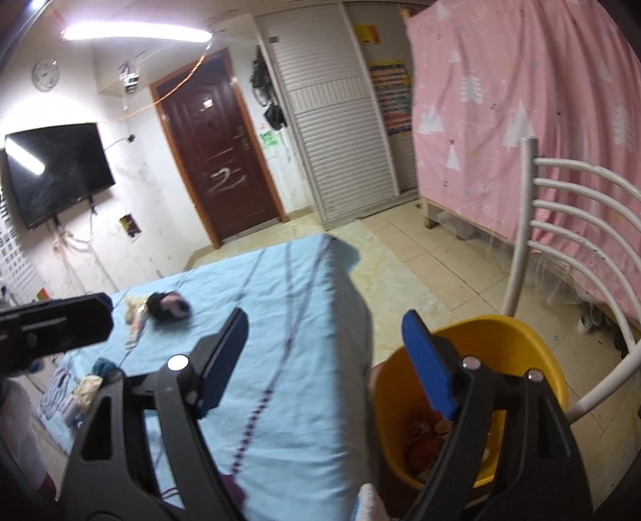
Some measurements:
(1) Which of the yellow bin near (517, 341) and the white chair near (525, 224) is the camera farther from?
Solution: The white chair.
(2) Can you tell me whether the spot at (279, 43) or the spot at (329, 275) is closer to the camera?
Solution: The spot at (329, 275).
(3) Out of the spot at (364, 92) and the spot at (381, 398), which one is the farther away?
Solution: The spot at (364, 92).
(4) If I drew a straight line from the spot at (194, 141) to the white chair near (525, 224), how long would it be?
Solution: Roughly 2.726 metres.
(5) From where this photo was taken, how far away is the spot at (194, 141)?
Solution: Roughly 2.128 metres.
